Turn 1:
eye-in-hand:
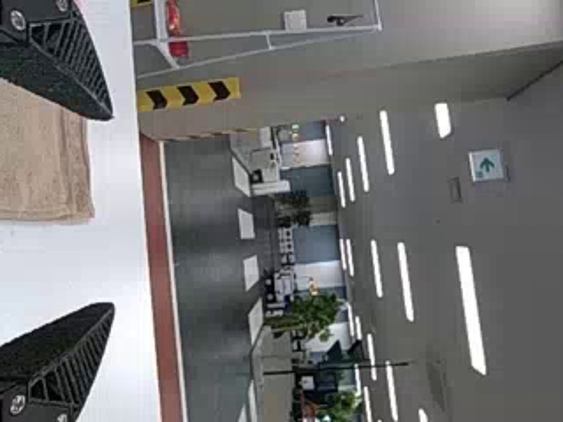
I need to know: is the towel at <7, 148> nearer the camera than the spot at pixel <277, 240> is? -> yes
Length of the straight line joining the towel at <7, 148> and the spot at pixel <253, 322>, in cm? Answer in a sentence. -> The 3D distance between the towel at <7, 148> and the spot at pixel <253, 322> comes to 702 centimetres.
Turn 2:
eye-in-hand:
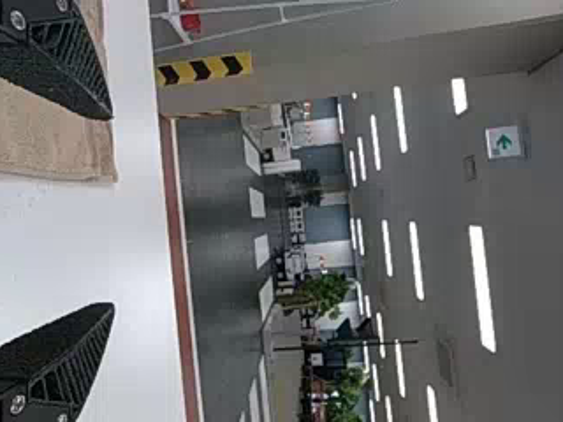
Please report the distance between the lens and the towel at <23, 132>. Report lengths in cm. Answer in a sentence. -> The camera is separated from the towel at <23, 132> by 31 centimetres.
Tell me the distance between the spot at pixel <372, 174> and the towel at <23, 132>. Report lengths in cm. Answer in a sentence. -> The 3D distance between the spot at pixel <372, 174> and the towel at <23, 132> comes to 862 centimetres.
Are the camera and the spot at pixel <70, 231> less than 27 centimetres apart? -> no
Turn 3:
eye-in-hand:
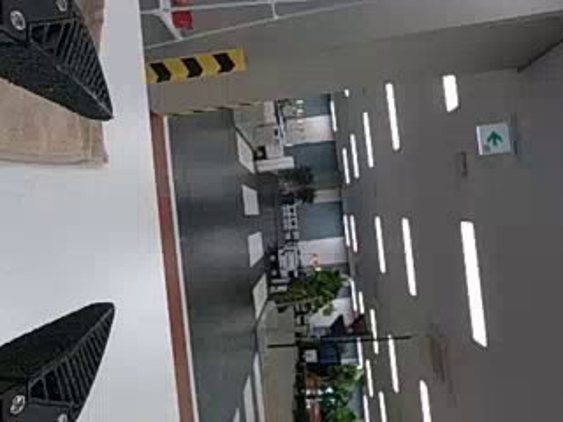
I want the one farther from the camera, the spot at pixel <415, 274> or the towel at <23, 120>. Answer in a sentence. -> Between the spot at pixel <415, 274> and the towel at <23, 120>, the object deeper in the scene is the spot at pixel <415, 274>.
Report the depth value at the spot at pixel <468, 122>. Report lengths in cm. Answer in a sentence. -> The spot at pixel <468, 122> appears at a camera distance of 375 centimetres.
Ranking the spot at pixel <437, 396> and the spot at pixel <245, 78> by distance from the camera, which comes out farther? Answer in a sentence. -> Between the spot at pixel <437, 396> and the spot at pixel <245, 78>, the object deeper in the scene is the spot at pixel <437, 396>.
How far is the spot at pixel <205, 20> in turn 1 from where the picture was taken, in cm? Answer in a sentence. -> The photo places the spot at pixel <205, 20> in turn 1 at a depth of 224 centimetres.
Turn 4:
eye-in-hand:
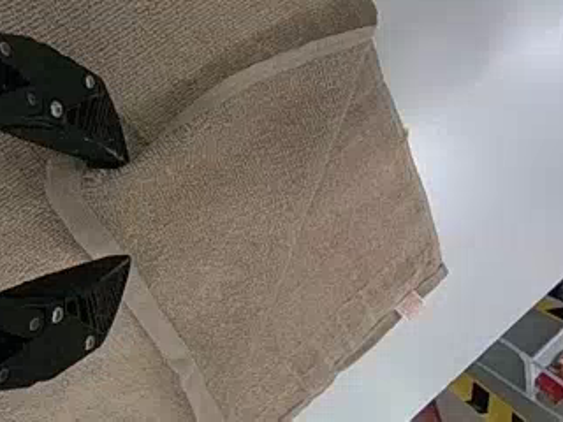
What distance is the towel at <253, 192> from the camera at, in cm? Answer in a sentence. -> Looking through the camera, the towel at <253, 192> is about 25 centimetres away.
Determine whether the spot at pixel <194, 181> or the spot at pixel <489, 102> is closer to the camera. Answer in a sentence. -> When the spot at pixel <194, 181> and the spot at pixel <489, 102> are compared by distance to the camera, the closer is the spot at pixel <194, 181>.
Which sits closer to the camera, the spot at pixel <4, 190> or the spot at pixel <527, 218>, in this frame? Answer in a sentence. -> Comparing how far the spot at pixel <4, 190> and the spot at pixel <527, 218> are from the camera, the nearer is the spot at pixel <4, 190>.
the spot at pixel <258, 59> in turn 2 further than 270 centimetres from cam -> no
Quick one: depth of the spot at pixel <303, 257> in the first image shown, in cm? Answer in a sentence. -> Along the camera's viewing axis, the spot at pixel <303, 257> in the first image shown is 974 centimetres out.
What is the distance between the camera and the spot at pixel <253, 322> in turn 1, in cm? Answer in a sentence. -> The distance between the camera and the spot at pixel <253, 322> in turn 1 comes out to 701 centimetres.
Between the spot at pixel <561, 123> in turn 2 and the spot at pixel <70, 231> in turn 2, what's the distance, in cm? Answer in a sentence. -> Taking depth into account, the spot at pixel <561, 123> in turn 2 and the spot at pixel <70, 231> in turn 2 are 301 centimetres apart.
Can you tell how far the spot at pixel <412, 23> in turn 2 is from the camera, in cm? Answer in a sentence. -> In camera coordinates, the spot at pixel <412, 23> in turn 2 has a depth of 207 centimetres.
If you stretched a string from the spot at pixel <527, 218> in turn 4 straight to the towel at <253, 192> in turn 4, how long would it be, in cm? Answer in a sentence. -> Measured in 3D, the distance from the spot at pixel <527, 218> in turn 4 to the towel at <253, 192> in turn 4 is 36 centimetres.
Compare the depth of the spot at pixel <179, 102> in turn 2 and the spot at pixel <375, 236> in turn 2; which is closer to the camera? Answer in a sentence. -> Out of the spot at pixel <179, 102> in turn 2 and the spot at pixel <375, 236> in turn 2, closest to the camera is the spot at pixel <179, 102> in turn 2.
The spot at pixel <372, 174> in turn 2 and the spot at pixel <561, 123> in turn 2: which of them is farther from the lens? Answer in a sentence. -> As for the spot at pixel <372, 174> in turn 2 and the spot at pixel <561, 123> in turn 2, the farther away is the spot at pixel <372, 174> in turn 2.
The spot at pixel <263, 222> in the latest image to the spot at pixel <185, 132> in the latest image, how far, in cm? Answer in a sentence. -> In the real scene, the spot at pixel <263, 222> in the latest image and the spot at pixel <185, 132> in the latest image are separated by 8 centimetres, point to point.
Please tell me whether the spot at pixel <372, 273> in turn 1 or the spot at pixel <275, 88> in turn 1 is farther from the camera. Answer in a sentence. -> Seen from the camera, of the spot at pixel <372, 273> in turn 1 and the spot at pixel <275, 88> in turn 1 the further one is the spot at pixel <372, 273> in turn 1.
